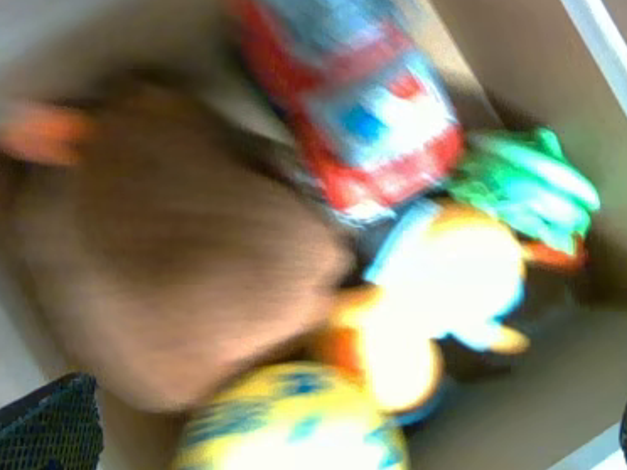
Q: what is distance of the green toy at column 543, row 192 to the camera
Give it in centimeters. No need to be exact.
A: 21 centimetres.
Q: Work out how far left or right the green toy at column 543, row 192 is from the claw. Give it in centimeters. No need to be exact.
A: Right by 7 centimetres.
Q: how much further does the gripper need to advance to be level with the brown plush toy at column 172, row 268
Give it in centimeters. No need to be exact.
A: 7 centimetres.
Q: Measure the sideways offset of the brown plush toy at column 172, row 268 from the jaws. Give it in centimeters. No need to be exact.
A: Left by 6 centimetres.
